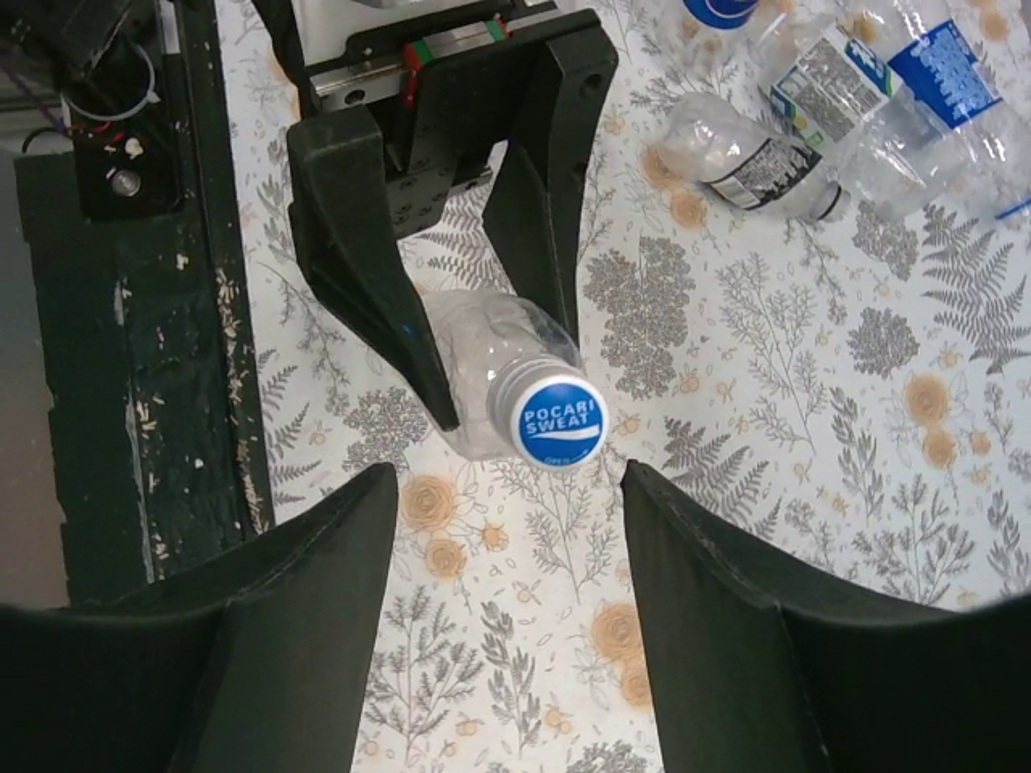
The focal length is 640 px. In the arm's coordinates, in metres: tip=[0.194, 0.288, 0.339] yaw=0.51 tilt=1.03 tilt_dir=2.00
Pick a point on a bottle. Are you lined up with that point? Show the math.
Bottle: at (527, 403)
Spot straight below the gripper: (463, 487)
Gap right in the picture ≈ 0.007 m
Gap up in the picture ≈ 0.021 m
Picture right, in the arm's axes = (cos(yaw), sin(yaw)) = (cos(0.51), sin(0.51)) = (0.873, 0.488)
Picture up, in the arm's axes = (-sin(yaw), cos(yaw)) = (-0.488, 0.873)
Move = gap right × picture right + gap up × picture up = 0.007 × (0.873, 0.488) + 0.021 × (-0.488, 0.873) = (-0.004, 0.022) m
Goal = tip + move = (0.194, 0.288) + (-0.004, 0.022) = (0.190, 0.310) m
Distance to move = √((-0.004)² + 0.022²) = 0.022 m
Lined up (within 0.02 m)? 0.022 ≥ 0.02, so no
